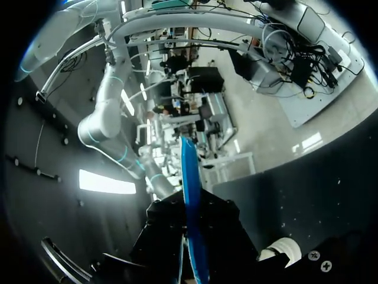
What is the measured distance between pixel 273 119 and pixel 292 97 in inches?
13.93

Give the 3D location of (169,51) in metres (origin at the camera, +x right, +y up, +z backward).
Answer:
(-0.747, 2.992, -3.128)

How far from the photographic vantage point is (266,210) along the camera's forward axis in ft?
0.685

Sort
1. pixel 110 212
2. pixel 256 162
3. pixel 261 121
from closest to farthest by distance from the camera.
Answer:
pixel 261 121
pixel 256 162
pixel 110 212

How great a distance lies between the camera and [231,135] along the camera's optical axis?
5.983 feet

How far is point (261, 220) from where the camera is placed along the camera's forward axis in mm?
220

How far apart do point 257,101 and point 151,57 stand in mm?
5197

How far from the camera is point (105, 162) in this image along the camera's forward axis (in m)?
2.906

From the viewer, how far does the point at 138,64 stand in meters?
4.329

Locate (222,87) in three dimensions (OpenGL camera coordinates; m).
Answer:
(0.507, 0.989, -1.927)

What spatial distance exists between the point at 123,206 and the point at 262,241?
4.501 metres

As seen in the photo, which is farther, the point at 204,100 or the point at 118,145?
the point at 204,100

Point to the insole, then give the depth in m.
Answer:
(189,178), 0.094 m

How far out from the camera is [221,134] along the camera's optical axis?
2.154 metres

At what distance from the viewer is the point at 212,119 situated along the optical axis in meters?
1.918

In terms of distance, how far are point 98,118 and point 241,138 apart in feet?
5.385

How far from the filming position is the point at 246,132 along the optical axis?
1481mm

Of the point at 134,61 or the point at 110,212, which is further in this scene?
the point at 134,61
